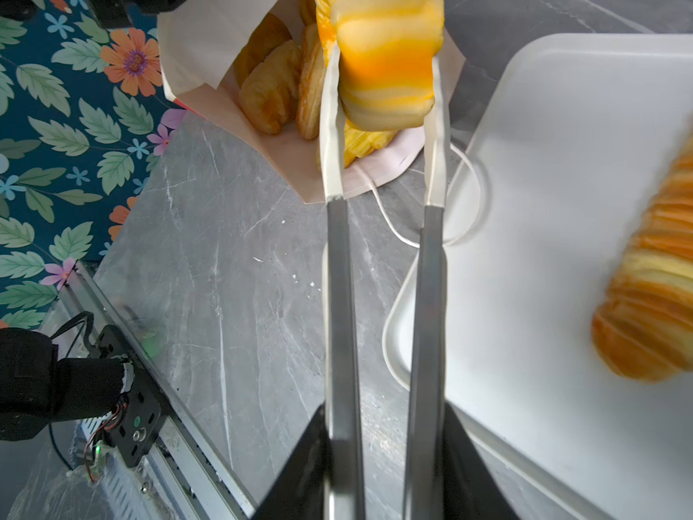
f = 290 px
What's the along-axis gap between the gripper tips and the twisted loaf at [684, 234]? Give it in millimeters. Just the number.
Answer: 87
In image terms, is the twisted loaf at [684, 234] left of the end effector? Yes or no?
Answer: no
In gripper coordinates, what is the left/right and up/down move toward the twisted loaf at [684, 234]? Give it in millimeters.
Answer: right by 172 and up by 21
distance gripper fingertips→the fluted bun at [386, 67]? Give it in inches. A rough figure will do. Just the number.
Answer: 5
